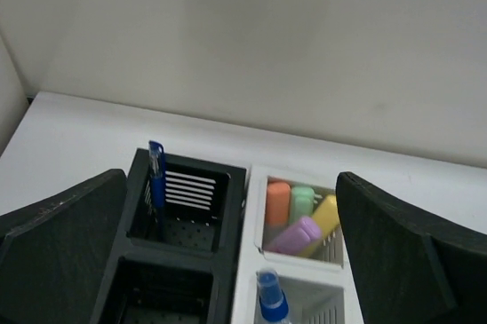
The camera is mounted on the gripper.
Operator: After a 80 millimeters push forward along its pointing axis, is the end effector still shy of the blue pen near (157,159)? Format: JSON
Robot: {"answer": true}
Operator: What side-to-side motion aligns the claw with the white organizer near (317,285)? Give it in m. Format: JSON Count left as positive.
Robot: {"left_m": -0.069}
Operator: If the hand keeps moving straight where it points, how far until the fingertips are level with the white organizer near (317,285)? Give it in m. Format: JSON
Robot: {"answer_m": 0.007}
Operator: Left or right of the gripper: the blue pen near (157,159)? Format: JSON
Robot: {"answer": "left"}
